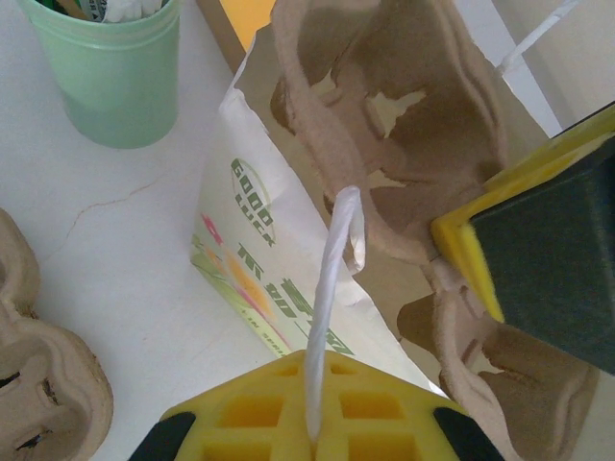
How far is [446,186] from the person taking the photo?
147 mm

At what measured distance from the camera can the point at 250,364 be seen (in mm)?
348

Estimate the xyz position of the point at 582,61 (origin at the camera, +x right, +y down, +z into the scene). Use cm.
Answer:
(45.9, -28.1, 62.5)

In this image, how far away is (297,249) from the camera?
0.152m

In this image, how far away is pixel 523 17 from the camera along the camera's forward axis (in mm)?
685

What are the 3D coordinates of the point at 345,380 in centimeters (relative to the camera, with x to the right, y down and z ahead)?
(0.7, 3.0, 7.4)

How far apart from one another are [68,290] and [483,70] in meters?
0.342

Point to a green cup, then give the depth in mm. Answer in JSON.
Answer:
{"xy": [115, 77], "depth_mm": 278}

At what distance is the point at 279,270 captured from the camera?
18.0 cm

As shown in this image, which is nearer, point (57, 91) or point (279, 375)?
point (279, 375)

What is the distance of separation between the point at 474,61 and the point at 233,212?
127 millimetres

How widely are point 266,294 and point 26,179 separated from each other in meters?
0.267

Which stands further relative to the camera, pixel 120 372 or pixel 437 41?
pixel 120 372

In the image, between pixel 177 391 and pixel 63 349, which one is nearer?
pixel 63 349

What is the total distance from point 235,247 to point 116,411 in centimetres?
20.0

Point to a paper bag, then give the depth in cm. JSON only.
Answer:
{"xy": [255, 259], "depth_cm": 19.9}

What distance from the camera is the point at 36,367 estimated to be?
0.264 meters

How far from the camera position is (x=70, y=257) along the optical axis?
1.072 ft

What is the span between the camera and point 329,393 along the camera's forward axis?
0.070 metres
